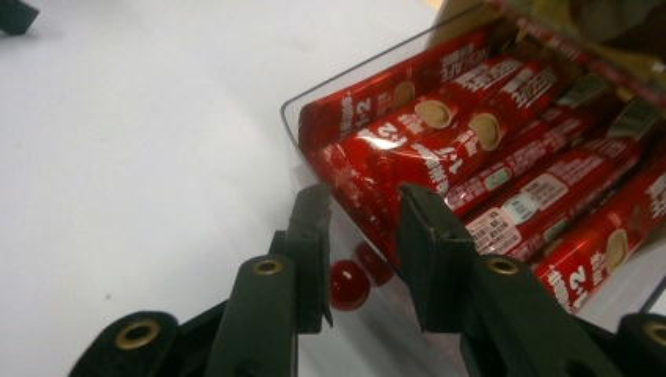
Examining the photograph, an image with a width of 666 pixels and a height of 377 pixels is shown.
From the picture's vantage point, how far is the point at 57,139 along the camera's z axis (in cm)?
18.0

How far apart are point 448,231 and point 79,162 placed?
186mm

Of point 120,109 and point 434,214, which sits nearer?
point 434,214

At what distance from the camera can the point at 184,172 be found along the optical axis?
18.2 centimetres

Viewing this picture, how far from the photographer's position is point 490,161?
0.401 feet

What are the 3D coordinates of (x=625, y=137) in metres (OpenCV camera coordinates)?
(0.115, -0.020, 0.133)

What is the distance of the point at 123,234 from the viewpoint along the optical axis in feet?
0.508

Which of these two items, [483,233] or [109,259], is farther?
[109,259]

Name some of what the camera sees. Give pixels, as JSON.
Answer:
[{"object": "clear drawer", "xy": [303, 118]}]

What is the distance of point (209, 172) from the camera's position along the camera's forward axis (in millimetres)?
185

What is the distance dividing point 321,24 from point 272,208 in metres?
0.203

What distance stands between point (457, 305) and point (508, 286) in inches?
0.60

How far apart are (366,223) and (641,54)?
0.326ft

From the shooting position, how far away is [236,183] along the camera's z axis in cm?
18.4

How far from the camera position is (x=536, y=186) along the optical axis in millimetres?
113

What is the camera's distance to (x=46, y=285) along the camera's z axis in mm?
137

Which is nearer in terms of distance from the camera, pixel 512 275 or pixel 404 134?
pixel 512 275

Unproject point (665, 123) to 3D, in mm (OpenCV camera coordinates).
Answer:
(132, -26, 135)
